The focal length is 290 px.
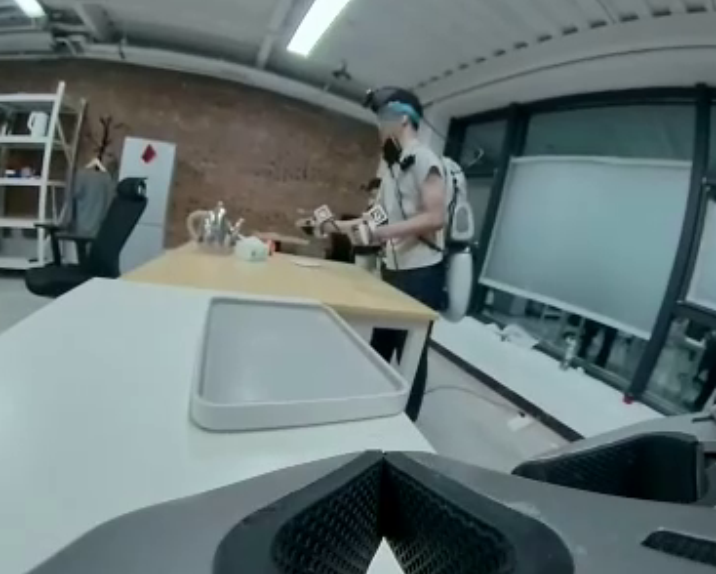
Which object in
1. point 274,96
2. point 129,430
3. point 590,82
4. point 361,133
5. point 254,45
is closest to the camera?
point 129,430

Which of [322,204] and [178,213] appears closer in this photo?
[178,213]

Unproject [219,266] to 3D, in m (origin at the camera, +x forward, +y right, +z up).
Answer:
(1.050, -0.511, 0.079)

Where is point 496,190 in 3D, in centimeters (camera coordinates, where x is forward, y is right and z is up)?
(259.4, 130.3, 93.8)

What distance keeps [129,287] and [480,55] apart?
10.385ft

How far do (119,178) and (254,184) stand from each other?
152.6cm

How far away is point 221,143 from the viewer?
324.1cm

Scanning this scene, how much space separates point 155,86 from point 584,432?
515.6 centimetres

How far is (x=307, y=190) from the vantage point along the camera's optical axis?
381.0 cm

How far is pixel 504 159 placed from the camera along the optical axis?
8.289 feet

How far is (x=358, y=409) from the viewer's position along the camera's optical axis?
325 mm

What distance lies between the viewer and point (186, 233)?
3.320 meters

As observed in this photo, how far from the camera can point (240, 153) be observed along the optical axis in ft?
11.037

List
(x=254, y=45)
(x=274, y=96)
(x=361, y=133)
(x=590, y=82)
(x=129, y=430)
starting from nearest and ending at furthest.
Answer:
(x=129, y=430)
(x=590, y=82)
(x=254, y=45)
(x=274, y=96)
(x=361, y=133)

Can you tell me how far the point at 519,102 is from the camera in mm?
2388

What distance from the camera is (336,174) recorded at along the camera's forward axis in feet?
12.866

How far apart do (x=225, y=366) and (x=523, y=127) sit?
10.516 ft

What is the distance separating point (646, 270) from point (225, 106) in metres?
4.393

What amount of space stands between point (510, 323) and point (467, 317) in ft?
1.512

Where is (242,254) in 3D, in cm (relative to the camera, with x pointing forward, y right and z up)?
(129.1, -51.5, 14.7)

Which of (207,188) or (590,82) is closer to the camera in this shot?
(590,82)

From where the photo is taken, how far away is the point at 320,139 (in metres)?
3.722
